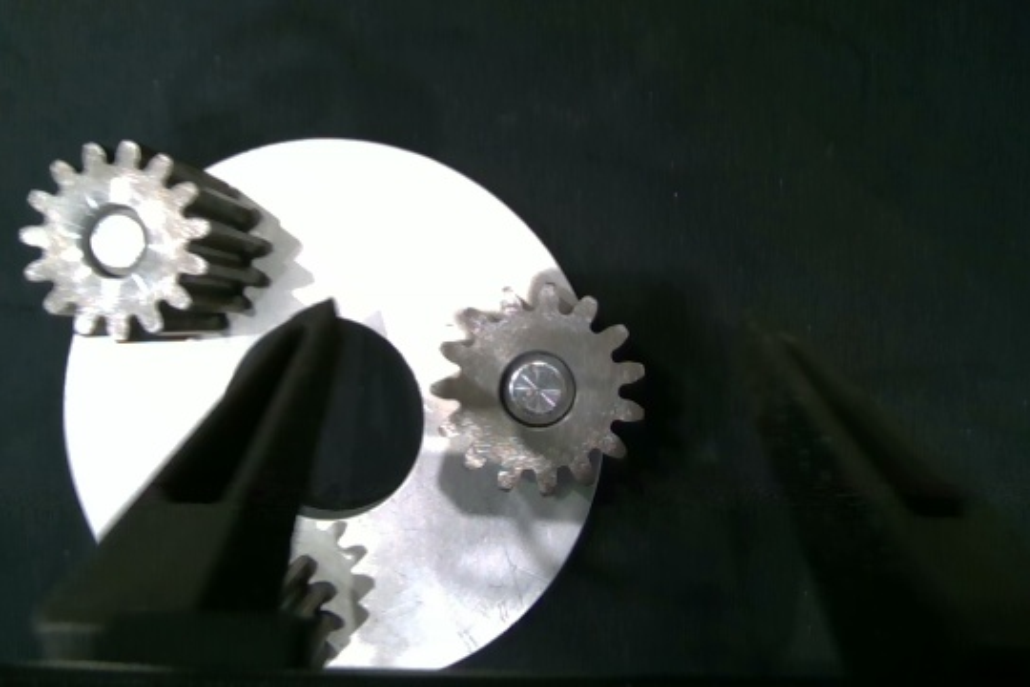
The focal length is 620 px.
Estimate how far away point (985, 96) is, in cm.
15.0
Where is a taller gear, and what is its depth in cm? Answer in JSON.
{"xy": [117, 241], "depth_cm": 13.0}
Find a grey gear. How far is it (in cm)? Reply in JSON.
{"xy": [533, 390], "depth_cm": 12.8}
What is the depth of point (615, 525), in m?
0.158
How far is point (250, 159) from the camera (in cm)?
15.5
